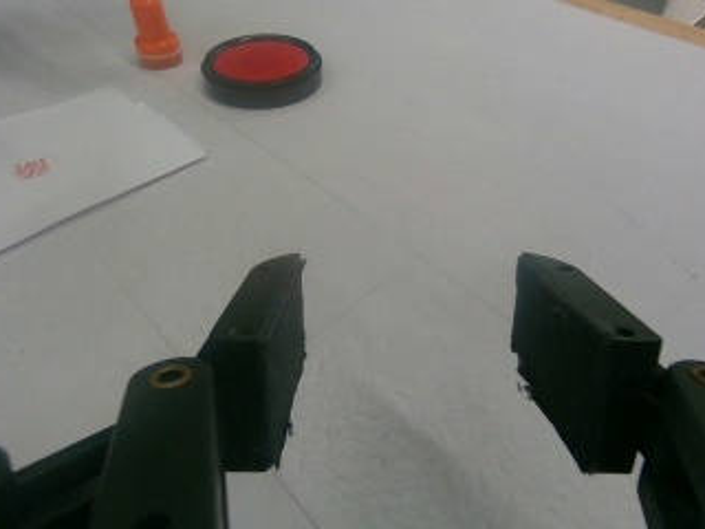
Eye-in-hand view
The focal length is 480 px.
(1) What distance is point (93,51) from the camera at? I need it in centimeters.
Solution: approx. 31 cm
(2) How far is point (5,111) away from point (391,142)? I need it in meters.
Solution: approx. 0.21 m
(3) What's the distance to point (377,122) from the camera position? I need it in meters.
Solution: approx. 0.26 m
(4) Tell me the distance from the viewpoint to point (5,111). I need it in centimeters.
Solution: approx. 26 cm
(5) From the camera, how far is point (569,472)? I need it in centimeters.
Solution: approx. 13 cm
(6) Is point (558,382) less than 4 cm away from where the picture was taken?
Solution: no
